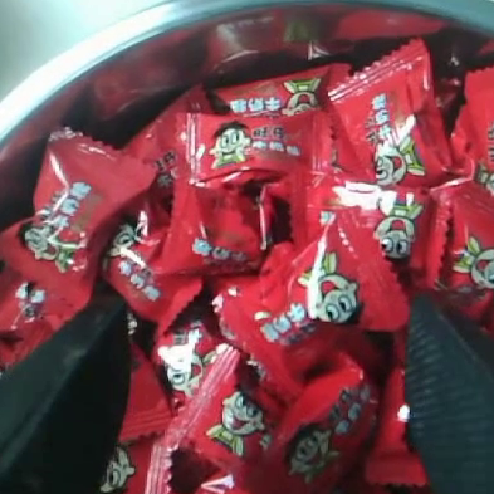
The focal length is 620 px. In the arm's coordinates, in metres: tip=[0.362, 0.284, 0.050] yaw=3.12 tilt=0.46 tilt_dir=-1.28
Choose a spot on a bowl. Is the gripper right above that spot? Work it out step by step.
Bowl: pixel (214, 34)
Going straight down, the gripper lands at: (281, 324)
Error right in the image: about -0.022 m
Error up in the image: about 0.074 m
Image right, in the arm's axes = (cos(yaw), sin(yaw)) = (cos(3.12), sin(3.12)) = (-1.000, 0.022)
Image up, in the arm's axes = (-sin(yaw), cos(yaw)) = (-0.022, -1.000)
Move = error right * image right + error up * image up = -0.022 * (-1.000, 0.022) + 0.074 * (-0.022, -1.000) = (0.020, -0.074) m
Goal = tip + move = (0.362, 0.284) + (0.020, -0.074) = (0.382, 0.210) m
Length of the move = sqrt(0.020^2 + (-0.074)^2) = 0.077 m
Lined up (within 0.02 m)? 0.077 >= 0.02, so no
